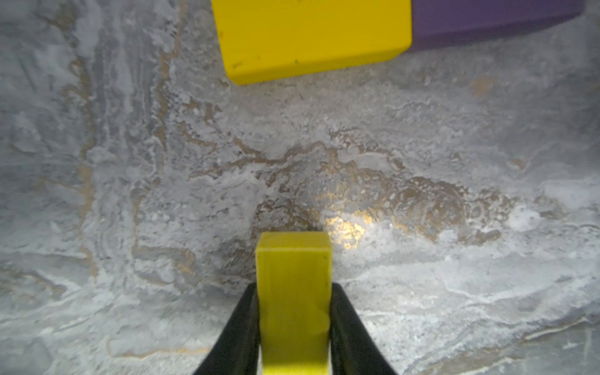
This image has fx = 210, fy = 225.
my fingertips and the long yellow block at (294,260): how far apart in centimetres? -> It measures 2.9 cm.
